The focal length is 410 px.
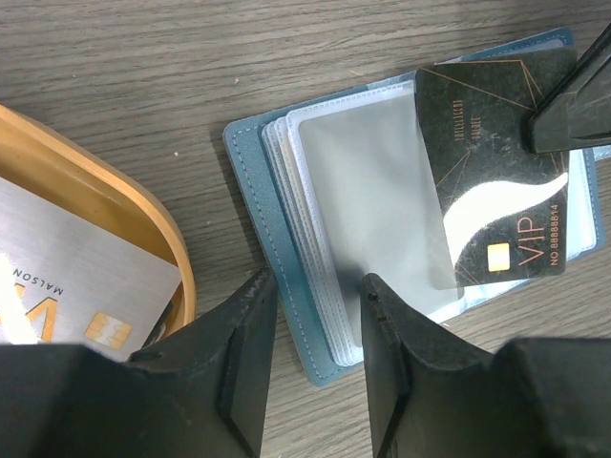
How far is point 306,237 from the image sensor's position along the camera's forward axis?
0.481 ft

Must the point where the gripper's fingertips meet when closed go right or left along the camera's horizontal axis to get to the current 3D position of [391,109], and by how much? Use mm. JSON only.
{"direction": "right", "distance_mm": 27}

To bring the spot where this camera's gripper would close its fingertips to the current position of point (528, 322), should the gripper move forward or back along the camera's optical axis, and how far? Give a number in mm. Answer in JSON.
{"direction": "forward", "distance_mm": 46}

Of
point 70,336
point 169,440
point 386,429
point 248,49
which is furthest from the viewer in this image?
point 248,49

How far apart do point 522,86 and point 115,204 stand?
14.5 centimetres

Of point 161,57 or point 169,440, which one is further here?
point 161,57

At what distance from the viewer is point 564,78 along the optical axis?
13.7 centimetres

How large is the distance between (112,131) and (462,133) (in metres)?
0.121

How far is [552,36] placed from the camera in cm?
17.2

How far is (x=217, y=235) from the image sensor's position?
0.149m

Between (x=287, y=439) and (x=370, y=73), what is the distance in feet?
0.490

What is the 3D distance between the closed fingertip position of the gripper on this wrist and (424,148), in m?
0.063

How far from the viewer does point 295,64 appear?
149mm

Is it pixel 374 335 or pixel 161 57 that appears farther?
pixel 161 57

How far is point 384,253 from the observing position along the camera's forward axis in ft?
0.506

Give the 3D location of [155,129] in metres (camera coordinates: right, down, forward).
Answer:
(-0.050, -0.033, 0.140)

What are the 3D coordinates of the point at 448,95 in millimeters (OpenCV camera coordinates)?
(52, -48, 147)

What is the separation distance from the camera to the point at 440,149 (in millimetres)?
151

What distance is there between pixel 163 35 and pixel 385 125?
80 millimetres

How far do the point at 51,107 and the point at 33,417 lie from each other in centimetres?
12.6

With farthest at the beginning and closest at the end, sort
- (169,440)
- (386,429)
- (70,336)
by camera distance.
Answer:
(70,336) > (386,429) > (169,440)

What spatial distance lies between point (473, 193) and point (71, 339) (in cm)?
14.4

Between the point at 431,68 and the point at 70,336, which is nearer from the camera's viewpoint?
the point at 70,336

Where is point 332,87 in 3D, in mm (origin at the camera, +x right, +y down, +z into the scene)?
(10, -53, 154)

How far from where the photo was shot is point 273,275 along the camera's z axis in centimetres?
14.1

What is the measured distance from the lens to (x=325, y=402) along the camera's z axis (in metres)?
0.170

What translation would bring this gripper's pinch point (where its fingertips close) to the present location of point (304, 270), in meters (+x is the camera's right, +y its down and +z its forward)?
(-0.005, -0.004, 0.001)
